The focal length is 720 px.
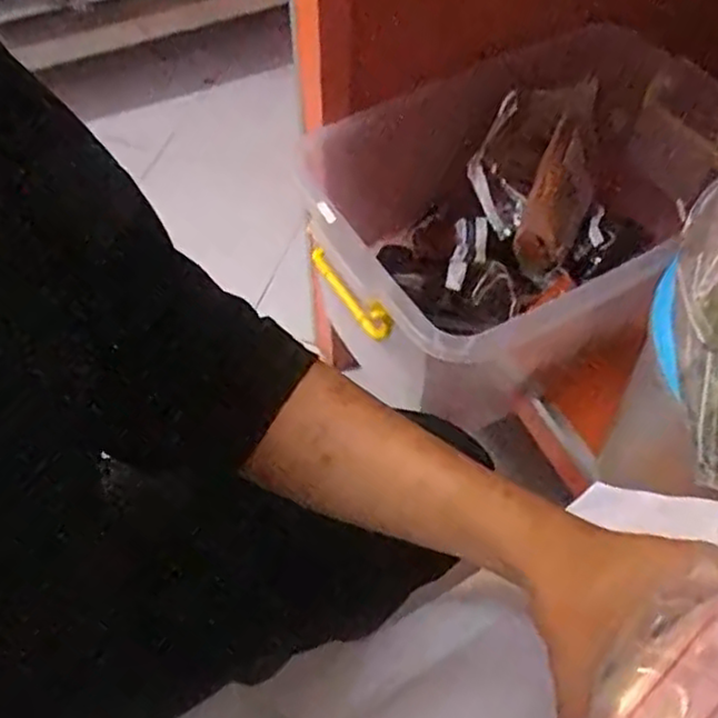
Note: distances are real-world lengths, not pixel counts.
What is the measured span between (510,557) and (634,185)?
2.039ft

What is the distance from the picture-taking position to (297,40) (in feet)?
2.13

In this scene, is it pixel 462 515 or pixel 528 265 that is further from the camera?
pixel 528 265

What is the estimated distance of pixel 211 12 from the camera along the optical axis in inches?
57.62

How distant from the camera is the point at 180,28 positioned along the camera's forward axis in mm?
1483

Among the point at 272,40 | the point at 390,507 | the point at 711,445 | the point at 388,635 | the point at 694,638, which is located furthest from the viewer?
the point at 272,40

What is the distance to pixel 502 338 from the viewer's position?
0.65 m

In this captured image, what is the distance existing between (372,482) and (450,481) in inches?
1.73

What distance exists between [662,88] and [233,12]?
39.27 inches

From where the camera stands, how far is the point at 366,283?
1.907 ft

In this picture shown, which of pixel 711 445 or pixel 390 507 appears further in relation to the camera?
pixel 711 445

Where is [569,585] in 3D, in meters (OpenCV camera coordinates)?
(0.094, 0.100, 0.322)

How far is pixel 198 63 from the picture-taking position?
1.50 m

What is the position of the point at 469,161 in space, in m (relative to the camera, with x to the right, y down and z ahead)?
(0.121, -0.215, 0.791)

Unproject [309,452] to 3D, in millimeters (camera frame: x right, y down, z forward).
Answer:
(-28, 53, 410)

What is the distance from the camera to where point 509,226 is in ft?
2.61

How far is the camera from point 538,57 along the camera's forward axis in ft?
2.30

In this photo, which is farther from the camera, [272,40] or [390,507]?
[272,40]

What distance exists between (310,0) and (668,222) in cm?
47.2

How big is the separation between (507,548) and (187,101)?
1378mm

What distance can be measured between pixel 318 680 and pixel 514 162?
0.60 meters

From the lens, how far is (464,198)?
31.93 inches

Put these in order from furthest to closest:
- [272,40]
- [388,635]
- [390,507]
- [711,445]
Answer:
1. [272,40]
2. [388,635]
3. [711,445]
4. [390,507]
